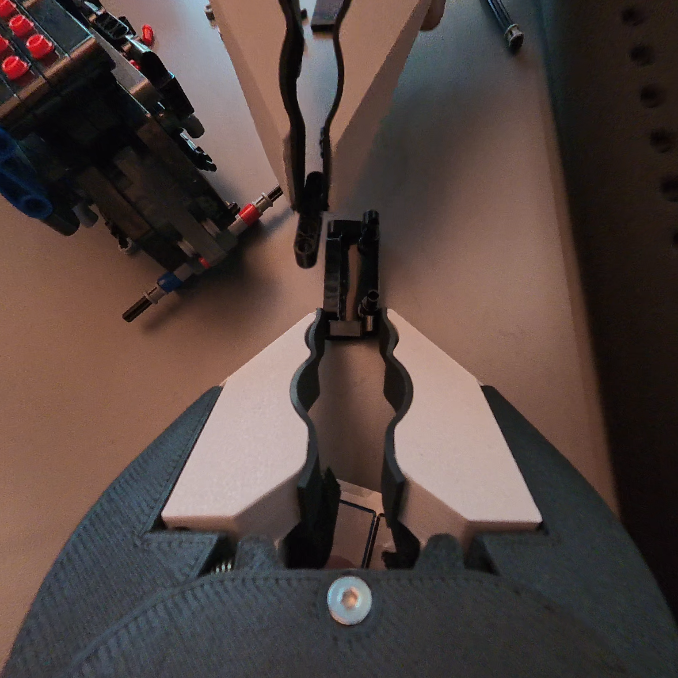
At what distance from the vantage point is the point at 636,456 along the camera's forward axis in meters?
0.115

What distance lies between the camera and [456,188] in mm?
169

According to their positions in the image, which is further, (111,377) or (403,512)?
(111,377)

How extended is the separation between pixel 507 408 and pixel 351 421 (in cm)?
7.3

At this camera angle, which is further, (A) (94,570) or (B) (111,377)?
(B) (111,377)

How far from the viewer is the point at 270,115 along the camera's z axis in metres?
0.114

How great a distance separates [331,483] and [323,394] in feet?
0.119

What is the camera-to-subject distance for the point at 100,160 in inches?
5.05

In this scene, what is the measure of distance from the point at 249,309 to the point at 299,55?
0.316ft

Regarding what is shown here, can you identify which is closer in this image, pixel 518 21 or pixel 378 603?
pixel 378 603

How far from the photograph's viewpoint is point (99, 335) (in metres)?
0.178

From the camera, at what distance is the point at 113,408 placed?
0.542 feet

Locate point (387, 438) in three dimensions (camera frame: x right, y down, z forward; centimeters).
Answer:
(1.1, 2.2, 7.8)

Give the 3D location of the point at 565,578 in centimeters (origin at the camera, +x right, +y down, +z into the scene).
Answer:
(3.5, 3.7, 5.2)

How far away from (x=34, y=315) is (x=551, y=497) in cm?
23.3

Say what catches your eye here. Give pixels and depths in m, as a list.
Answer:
- bench (43,387): 0.174 m

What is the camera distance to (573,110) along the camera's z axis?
157 millimetres

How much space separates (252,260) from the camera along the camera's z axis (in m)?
0.176
